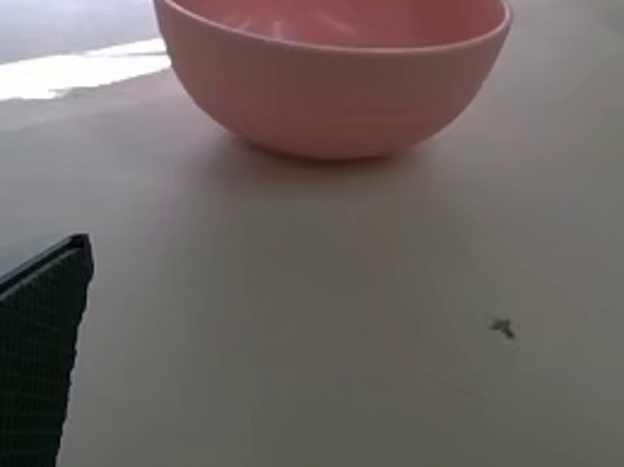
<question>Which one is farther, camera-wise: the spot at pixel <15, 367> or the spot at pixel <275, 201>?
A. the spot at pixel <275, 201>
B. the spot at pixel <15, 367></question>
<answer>A</answer>
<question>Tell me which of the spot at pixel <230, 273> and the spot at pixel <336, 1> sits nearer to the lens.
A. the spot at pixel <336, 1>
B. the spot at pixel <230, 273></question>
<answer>B</answer>
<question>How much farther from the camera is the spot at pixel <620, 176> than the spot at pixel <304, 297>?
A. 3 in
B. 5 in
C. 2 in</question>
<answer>A</answer>
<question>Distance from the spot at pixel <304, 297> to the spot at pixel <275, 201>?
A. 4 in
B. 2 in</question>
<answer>B</answer>
